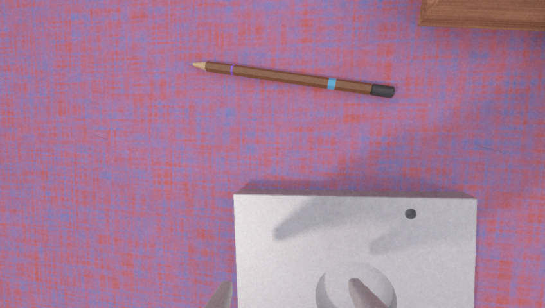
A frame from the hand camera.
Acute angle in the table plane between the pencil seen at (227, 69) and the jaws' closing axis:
11 deg
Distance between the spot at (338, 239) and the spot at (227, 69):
140 millimetres
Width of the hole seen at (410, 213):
7 millimetres
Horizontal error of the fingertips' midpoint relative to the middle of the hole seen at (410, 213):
79 millimetres
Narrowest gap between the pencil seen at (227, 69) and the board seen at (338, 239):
63 millimetres
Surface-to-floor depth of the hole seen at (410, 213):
7 millimetres
